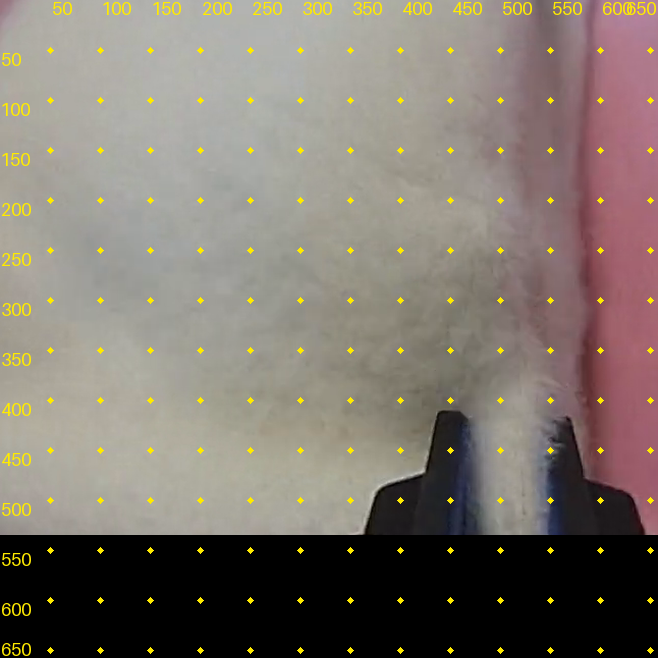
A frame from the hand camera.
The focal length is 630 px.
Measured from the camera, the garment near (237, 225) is 15 cm away.
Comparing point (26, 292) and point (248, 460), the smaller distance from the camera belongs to point (248, 460).
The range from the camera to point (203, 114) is 17 cm.
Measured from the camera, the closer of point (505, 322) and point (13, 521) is point (505, 322).
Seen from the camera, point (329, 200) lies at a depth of 14 cm.
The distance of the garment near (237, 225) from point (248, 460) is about 5 cm.
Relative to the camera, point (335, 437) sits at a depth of 13 cm.
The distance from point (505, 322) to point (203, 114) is 10 cm.
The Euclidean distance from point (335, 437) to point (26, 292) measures 11 cm.
